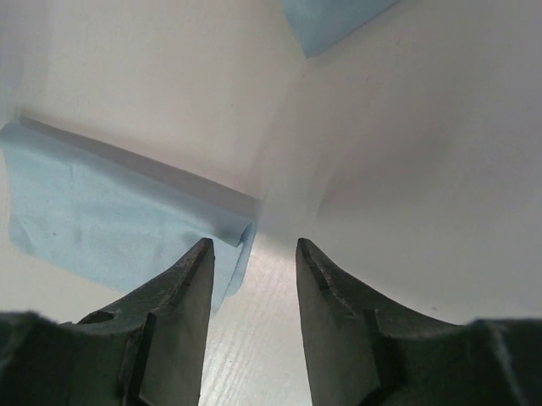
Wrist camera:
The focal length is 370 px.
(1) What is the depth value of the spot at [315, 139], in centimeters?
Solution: 15.2 centimeters.
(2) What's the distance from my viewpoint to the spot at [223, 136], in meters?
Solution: 0.162 meters.
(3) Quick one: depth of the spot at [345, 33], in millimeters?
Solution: 137 millimeters.
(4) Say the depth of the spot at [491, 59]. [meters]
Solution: 0.131 meters.
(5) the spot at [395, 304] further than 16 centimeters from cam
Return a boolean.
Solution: False
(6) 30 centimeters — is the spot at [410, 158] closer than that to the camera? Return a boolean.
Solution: True
